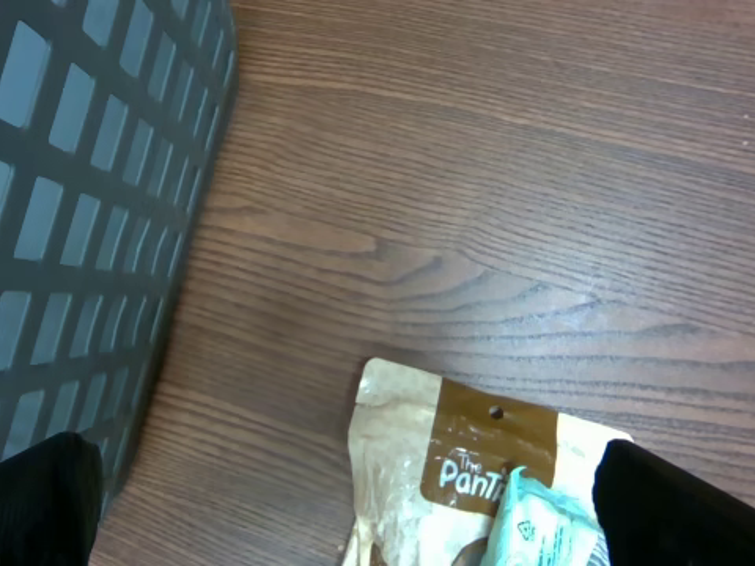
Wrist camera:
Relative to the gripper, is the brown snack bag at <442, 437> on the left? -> No
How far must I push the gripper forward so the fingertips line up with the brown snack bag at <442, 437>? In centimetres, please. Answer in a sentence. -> For the fingertips to be even with the brown snack bag at <442, 437>, the arm must advance 13.6 cm.
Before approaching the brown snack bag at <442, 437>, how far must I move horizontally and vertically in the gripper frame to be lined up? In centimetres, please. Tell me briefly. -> Go 5.4 cm to the right and 11.9 cm down.
